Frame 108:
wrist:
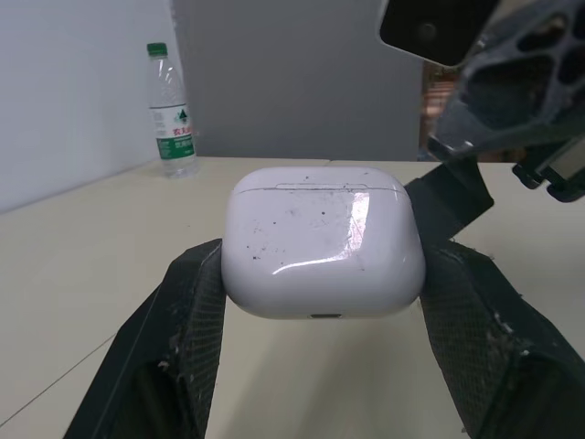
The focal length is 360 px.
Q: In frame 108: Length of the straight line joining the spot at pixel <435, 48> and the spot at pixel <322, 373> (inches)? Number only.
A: 6.5
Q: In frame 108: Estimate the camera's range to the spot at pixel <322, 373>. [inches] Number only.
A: 7.7
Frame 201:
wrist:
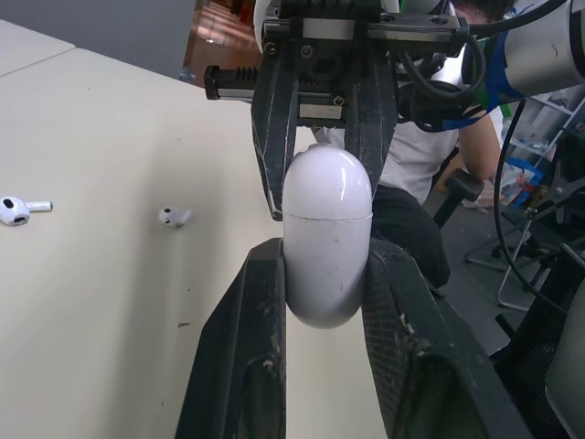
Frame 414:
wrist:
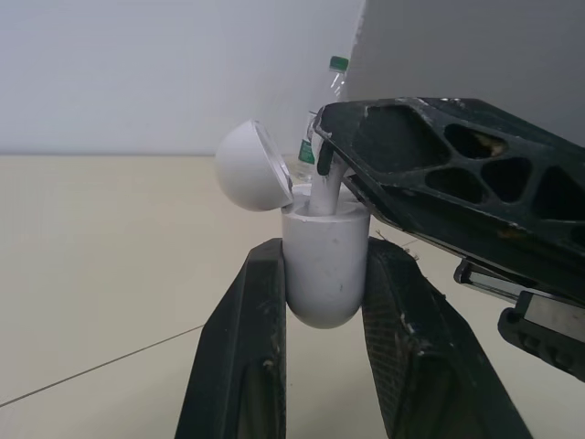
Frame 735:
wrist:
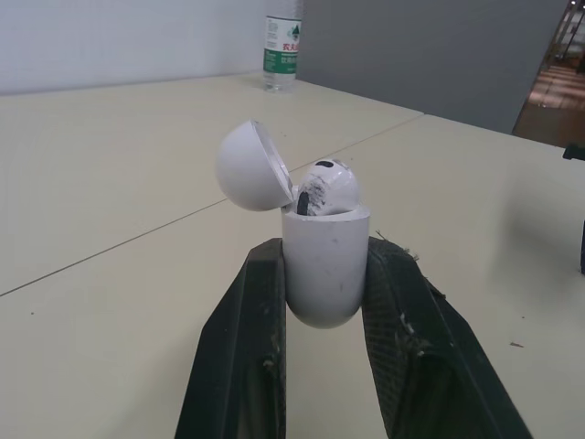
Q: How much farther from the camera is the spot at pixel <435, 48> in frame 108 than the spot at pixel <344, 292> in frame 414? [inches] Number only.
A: 1.9
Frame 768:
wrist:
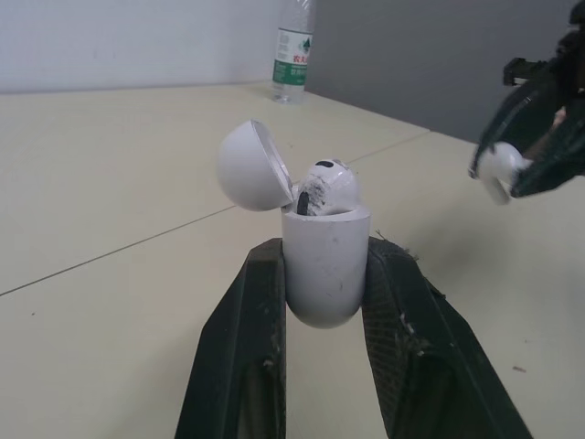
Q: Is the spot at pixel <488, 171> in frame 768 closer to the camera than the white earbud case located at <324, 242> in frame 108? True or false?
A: false
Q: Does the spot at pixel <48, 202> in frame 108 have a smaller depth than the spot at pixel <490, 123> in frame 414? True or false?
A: false
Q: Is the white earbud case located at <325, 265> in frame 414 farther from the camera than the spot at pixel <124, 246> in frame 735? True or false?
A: false
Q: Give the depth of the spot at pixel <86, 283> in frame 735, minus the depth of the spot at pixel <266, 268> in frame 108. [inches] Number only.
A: 4.8
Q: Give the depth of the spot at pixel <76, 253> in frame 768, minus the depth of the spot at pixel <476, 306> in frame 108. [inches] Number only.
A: 6.3
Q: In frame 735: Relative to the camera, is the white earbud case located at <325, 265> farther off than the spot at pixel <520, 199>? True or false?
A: false
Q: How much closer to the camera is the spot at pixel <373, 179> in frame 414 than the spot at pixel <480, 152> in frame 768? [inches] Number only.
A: 3.2
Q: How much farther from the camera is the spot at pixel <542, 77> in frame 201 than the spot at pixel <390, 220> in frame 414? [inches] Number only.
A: 7.1
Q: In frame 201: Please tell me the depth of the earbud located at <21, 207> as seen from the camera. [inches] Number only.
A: 8.6
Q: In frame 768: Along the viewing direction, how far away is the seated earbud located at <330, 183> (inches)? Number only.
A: 3.0
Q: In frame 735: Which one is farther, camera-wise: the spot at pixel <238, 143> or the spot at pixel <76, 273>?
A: spot at pixel <76, 273>
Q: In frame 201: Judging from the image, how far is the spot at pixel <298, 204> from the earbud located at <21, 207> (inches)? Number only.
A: 8.6
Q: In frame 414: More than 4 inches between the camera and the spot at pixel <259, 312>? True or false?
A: false
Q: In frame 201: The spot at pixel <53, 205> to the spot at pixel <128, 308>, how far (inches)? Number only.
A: 4.0
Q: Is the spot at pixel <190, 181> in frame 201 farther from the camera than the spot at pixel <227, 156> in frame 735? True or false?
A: true
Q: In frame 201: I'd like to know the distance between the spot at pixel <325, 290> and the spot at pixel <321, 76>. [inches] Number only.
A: 4.0
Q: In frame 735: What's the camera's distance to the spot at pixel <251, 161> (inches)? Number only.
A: 3.0
